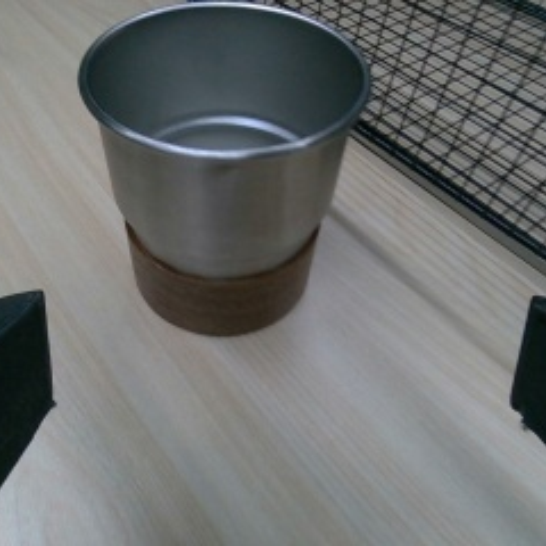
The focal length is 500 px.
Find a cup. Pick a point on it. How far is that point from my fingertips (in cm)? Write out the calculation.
Where the fingertips would meet: pixel (270, 301), depth ≈ 11.2 cm
Cup: pixel (224, 85), depth ≈ 17.8 cm
Ahead = object depth - fingertip depth = 17.8 - 11.2 = 6.6 cm
Right of the fingertips ≈ -1.1 cm
Down from the fingertips ≈ -7.4 cm
Distance = sqrt(ahead^2 + right^2 + down^2) = sqrt(6.6^2 + (-1.1)^2 + (-7.4)^2) = 10.0 cm
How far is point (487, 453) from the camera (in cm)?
15.5
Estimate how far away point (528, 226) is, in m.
0.216
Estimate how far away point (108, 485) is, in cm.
14.6
